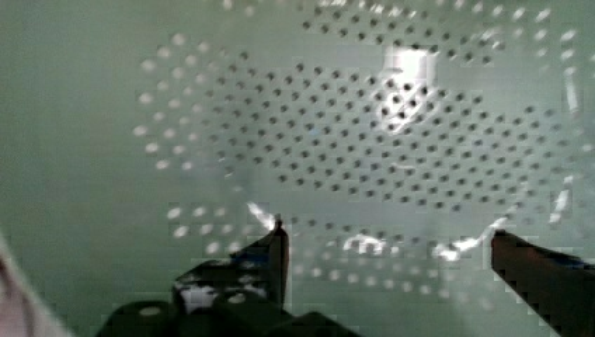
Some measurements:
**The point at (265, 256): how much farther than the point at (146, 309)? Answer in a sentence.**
The difference in camera distance, the point at (265, 256) minus the point at (146, 309), is 1.3 in.

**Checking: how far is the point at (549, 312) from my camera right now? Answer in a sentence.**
The point at (549, 312) is at a depth of 5.3 in.

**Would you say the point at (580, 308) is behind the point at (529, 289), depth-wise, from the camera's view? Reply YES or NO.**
NO

